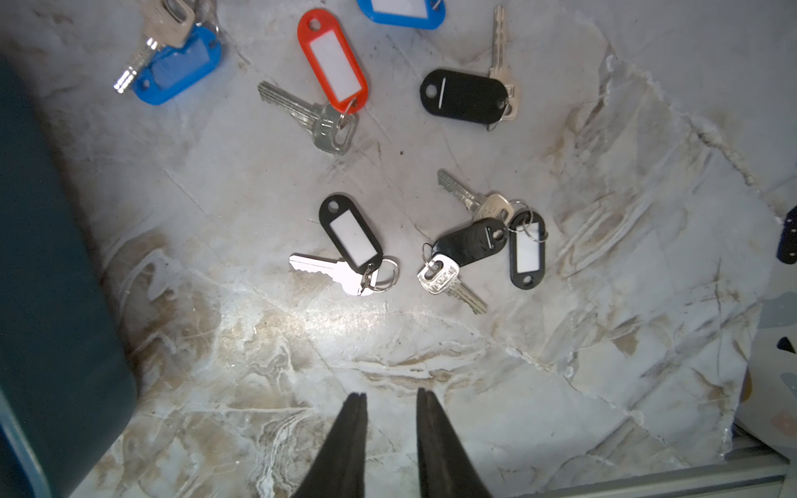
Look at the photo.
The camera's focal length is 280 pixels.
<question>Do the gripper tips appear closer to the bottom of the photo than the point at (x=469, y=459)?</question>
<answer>No.</answer>
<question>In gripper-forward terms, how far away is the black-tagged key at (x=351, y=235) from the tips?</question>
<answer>8.6 cm.</answer>
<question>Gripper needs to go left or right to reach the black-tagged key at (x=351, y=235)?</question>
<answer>Left.</answer>
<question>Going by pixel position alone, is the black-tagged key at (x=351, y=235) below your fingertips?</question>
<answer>No.</answer>
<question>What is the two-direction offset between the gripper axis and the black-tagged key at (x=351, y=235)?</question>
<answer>Left by 2.5 cm, then up by 2.1 cm.</answer>
